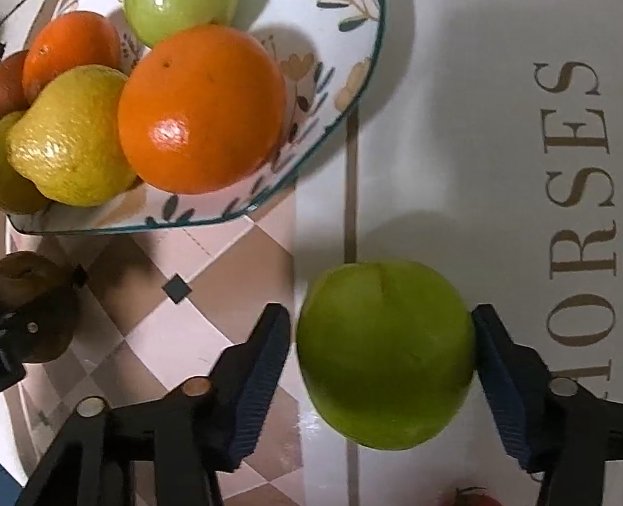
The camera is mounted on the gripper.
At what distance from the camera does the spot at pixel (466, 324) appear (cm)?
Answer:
10.0 cm
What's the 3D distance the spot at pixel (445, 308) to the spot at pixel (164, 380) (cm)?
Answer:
14.5 cm
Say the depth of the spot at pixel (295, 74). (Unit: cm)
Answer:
14.3 cm
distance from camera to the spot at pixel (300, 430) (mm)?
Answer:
151 mm
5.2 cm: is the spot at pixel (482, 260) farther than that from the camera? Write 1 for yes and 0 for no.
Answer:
1
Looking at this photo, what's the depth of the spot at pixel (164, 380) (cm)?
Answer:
17.7 cm
